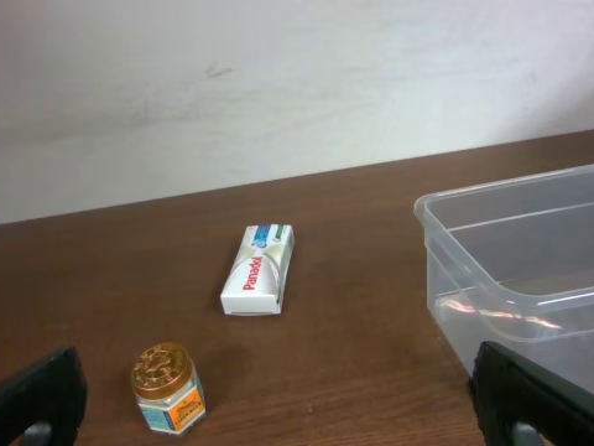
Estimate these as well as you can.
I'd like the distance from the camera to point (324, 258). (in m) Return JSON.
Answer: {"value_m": 0.429}
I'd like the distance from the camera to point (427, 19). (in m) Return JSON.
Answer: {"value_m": 0.540}
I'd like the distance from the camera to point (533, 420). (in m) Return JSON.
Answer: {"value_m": 0.075}
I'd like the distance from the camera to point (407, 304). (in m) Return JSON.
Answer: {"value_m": 0.353}
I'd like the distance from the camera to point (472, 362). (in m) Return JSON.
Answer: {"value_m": 0.273}
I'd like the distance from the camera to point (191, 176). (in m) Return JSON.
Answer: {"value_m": 0.606}
